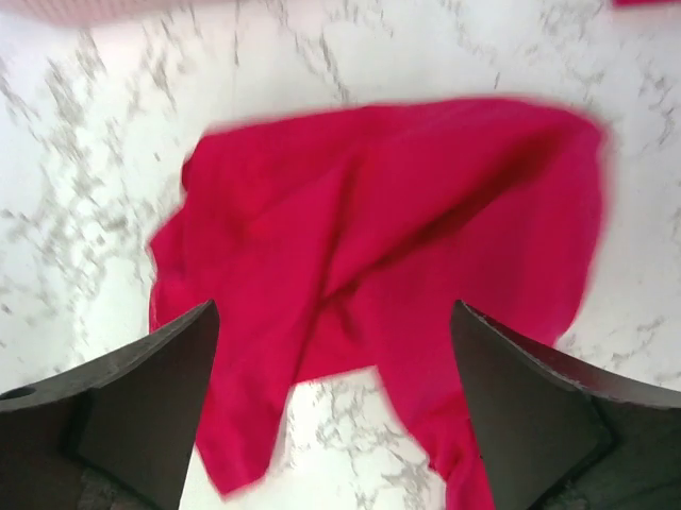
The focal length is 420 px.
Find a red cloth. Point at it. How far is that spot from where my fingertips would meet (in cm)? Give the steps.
Where the fingertips would meet: at (333, 314), depth ~ 14.9 cm
Red cloth: at (334, 231), depth ~ 30.0 cm
Forward = object depth - fingertip depth = 30.0 - 14.9 = 15.1 cm
Right of the fingertips ~ -0.1 cm
Down from the fingertips ~ -3.9 cm
Distance = sqrt(forward**2 + right**2 + down**2) = sqrt(15.1**2 + (-0.1)**2 + (-3.9)**2) = 15.6 cm
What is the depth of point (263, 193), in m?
0.314
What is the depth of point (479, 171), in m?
0.274
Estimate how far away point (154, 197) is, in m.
0.357
